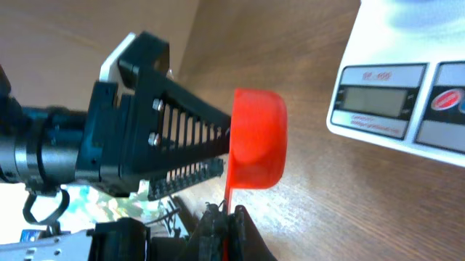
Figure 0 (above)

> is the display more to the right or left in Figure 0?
right
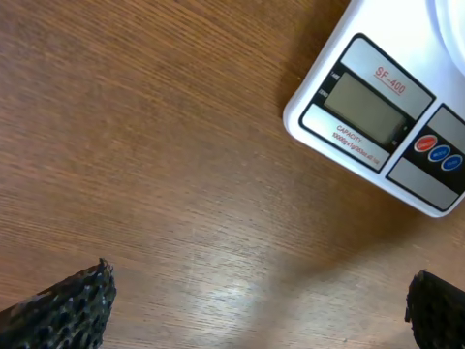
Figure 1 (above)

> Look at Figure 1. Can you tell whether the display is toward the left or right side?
right
